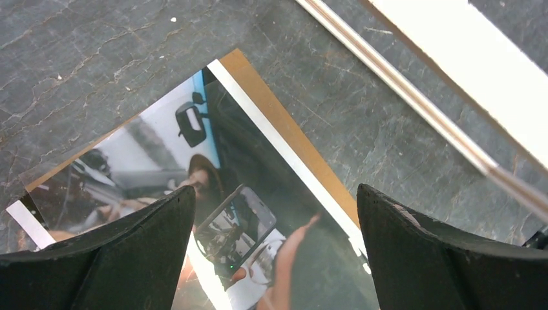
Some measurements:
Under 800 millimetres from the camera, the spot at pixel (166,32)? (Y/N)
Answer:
Y
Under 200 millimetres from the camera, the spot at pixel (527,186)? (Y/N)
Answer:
N
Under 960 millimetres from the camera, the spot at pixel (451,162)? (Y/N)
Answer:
Y
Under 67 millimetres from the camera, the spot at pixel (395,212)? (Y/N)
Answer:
N
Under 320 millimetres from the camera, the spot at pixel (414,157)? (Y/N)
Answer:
N
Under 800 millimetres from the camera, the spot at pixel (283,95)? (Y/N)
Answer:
Y
